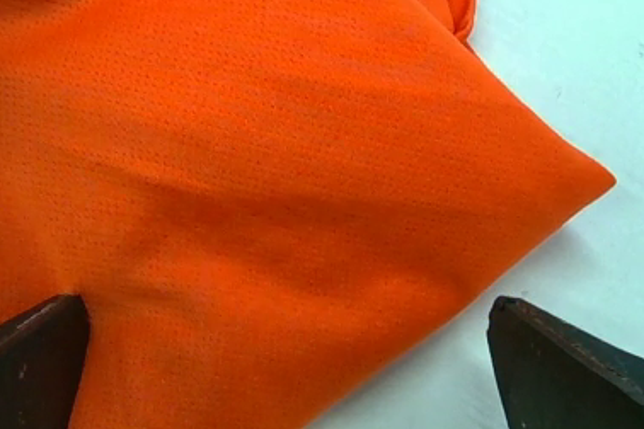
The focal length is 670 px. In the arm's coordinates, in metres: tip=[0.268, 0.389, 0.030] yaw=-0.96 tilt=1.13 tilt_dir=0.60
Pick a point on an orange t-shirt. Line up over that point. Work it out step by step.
Orange t-shirt: at (215, 123)
Going straight down, the gripper lands at: (283, 312)
Offset right in the image ≈ -0.014 m
Offset up in the image ≈ 0.036 m
Image right, in the arm's axes = (cos(yaw), sin(yaw)) = (cos(-0.96), sin(-0.96)) = (0.574, -0.819)
Image up, in the arm's axes = (-sin(yaw), cos(yaw)) = (0.819, 0.574)
Move = offset right × image right + offset up × image up = -0.014 × (0.574, -0.819) + 0.036 × (0.819, 0.574) = (0.021, 0.032) m
New position = tip + move = (0.268, 0.389) + (0.021, 0.032) = (0.289, 0.421) m
Length of the move = √(0.021² + 0.032²) = 0.038 m
Already lined up (within 0.02 m)? 0.038 ≥ 0.02, so no
